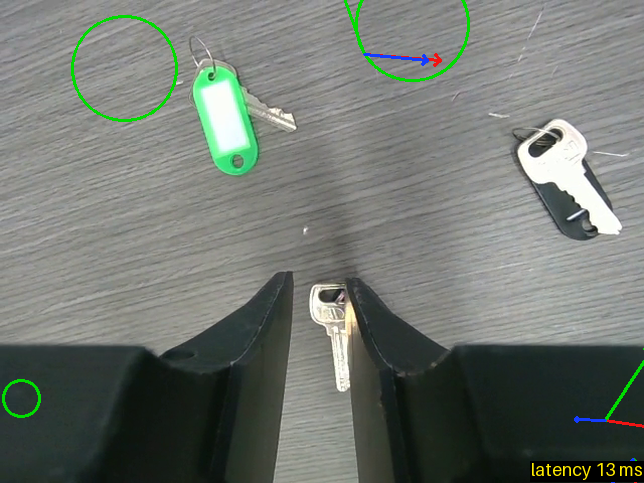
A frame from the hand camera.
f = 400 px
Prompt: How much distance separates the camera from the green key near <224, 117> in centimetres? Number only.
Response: 17.6

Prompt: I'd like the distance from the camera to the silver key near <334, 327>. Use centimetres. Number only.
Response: 18.0

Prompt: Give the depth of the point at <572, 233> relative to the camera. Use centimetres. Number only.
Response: 16.1

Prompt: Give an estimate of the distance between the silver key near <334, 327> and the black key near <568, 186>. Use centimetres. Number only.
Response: 11.4

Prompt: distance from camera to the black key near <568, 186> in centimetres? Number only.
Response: 15.7

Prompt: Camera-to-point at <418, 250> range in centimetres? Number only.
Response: 17.3

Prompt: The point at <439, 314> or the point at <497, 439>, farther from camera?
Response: point at <439, 314>

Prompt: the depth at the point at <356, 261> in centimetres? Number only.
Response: 17.7

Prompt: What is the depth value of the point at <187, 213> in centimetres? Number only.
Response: 18.8

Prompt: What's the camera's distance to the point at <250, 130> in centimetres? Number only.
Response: 17.6

